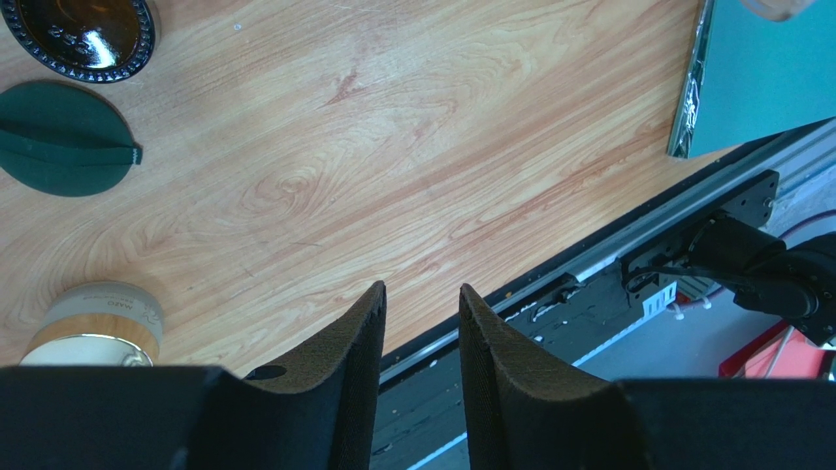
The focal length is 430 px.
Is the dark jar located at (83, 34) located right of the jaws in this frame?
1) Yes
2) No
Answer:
2) No
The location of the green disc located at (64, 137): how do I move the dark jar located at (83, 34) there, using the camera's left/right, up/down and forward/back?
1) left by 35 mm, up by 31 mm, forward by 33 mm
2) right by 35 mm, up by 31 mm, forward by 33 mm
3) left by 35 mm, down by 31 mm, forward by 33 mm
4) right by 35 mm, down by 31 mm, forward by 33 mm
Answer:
3) left by 35 mm, down by 31 mm, forward by 33 mm
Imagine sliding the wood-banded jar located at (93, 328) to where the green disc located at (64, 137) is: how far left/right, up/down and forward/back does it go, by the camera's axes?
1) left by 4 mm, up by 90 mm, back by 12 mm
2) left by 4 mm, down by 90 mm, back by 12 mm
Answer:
1) left by 4 mm, up by 90 mm, back by 12 mm
